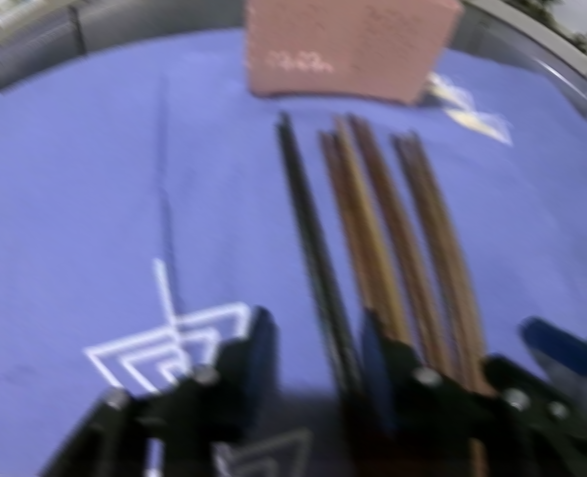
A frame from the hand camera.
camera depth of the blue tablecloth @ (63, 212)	0.148 m
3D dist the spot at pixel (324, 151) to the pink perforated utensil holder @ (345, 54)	0.083 m
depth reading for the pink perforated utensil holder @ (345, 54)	0.194 m
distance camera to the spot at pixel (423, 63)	0.201 m
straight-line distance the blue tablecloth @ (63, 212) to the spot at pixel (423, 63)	0.280 m
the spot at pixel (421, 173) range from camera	0.187 m
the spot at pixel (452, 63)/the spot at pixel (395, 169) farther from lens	the spot at pixel (452, 63)
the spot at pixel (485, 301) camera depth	0.145 m
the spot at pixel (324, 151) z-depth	0.188 m
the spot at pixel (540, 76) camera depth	0.408 m
